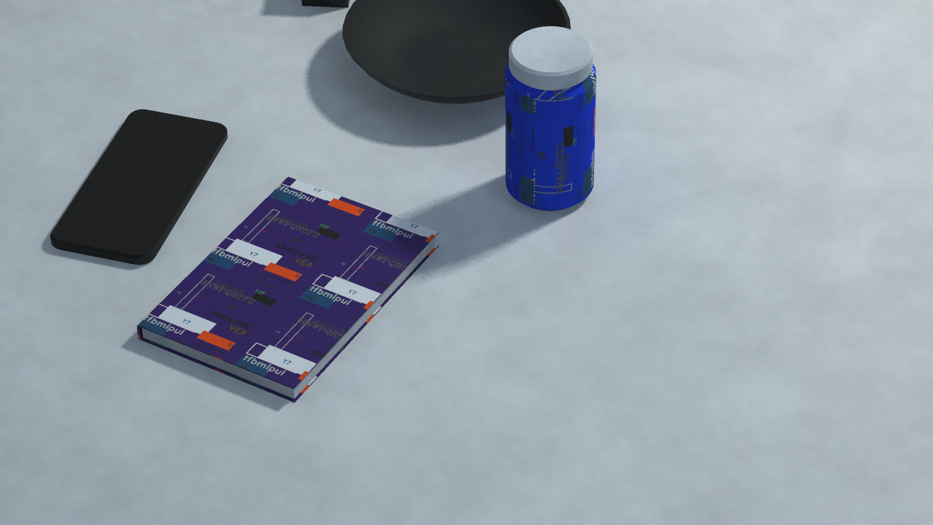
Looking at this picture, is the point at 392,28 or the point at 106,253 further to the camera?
the point at 392,28

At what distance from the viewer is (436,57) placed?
6.708ft

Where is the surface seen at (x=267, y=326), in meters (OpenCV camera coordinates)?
(-0.131, 0.042, 1.804)

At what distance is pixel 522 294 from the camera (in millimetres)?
1845

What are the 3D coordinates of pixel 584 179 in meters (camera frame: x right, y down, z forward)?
(0.081, -0.058, 1.899)

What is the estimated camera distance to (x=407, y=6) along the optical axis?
2.075 metres

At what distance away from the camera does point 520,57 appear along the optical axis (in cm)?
184.5

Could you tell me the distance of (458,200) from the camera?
1.921 metres

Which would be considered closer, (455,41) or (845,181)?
(845,181)

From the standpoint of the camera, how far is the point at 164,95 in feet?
6.626

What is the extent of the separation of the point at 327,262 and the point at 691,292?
24.6 centimetres

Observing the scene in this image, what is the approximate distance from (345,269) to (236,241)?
0.081 meters

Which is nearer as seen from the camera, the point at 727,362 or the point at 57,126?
the point at 727,362

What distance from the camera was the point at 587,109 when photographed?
1862mm

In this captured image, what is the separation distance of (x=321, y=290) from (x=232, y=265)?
0.218 ft

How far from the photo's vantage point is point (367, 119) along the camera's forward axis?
199.4cm

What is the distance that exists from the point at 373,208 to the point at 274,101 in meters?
0.160
